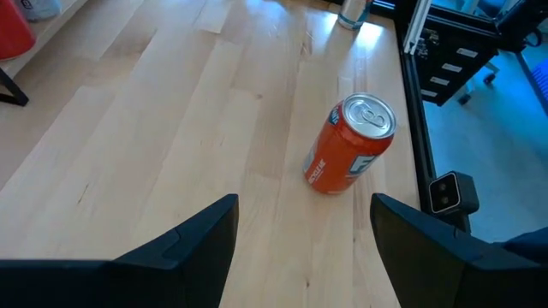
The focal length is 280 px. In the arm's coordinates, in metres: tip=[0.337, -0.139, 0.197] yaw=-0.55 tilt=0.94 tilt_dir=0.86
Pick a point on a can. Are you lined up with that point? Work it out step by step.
Can: at (354, 138)
Going straight down, the gripper lands at: (243, 284)
Offset right in the picture ≈ 0.081 m
Offset up in the picture ≈ 0.107 m
Picture right, in the arm's axes = (cos(yaw), sin(yaw)) = (cos(-0.55), sin(-0.55)) = (0.853, -0.523)
Picture up, in the arm's axes = (-sin(yaw), cos(yaw)) = (0.523, 0.853)
Move = offset right × picture right + offset up × picture up = 0.081 × (0.853, -0.523) + 0.107 × (0.523, 0.853) = (0.125, 0.049) m
Goal = tip + move = (0.337, -0.139) + (0.125, 0.049) = (0.462, -0.090) m
Distance to move = √(0.125² + 0.049²) = 0.134 m
Lined up (within 0.02 m)? 0.134 ≥ 0.02, so no
